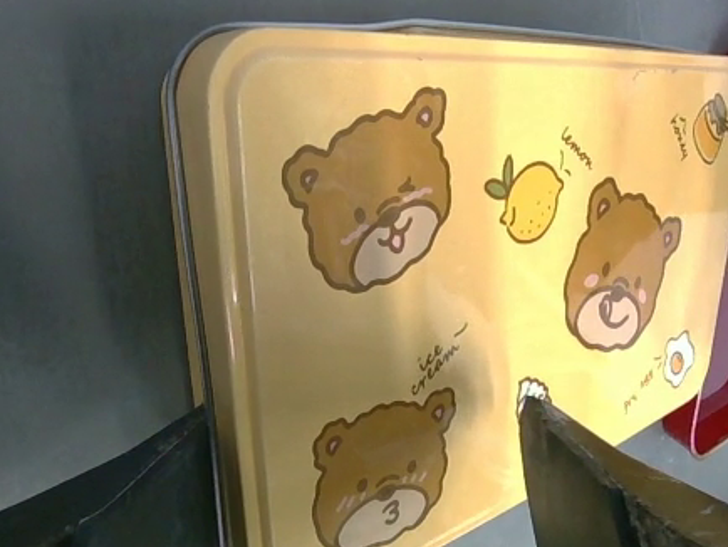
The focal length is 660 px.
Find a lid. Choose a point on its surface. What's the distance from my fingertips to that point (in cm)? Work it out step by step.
Where the fingertips would meet: at (375, 418), depth ~ 14.9 cm
Lid: at (447, 227), depth ~ 13.6 cm
Ahead = object depth - fingertip depth = 13.6 - 14.9 = -1.3 cm
Right of the fingertips ~ 1.5 cm
Down from the fingertips ~ -4.1 cm
Total distance = sqrt(ahead**2 + right**2 + down**2) = sqrt((-1.3)**2 + 1.5**2 + (-4.1)**2) = 4.6 cm
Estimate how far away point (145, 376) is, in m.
0.160
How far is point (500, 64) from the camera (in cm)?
13.6
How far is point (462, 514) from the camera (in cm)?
16.3
